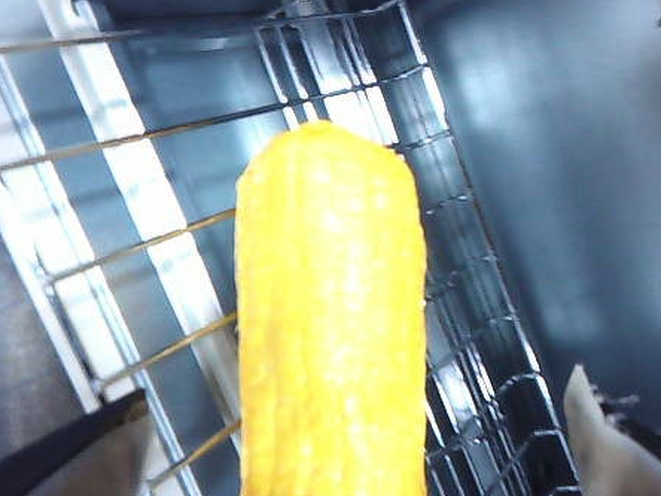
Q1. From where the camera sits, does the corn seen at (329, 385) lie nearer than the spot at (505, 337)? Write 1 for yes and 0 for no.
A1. 1

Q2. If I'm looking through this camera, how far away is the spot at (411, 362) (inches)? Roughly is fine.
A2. 5 inches.

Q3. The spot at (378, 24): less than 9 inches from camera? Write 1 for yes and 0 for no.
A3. 0

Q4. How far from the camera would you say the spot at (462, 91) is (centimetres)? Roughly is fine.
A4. 31 centimetres.

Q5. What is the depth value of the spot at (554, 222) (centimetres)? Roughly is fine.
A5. 30 centimetres.

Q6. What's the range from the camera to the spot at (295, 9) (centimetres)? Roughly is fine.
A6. 28 centimetres.

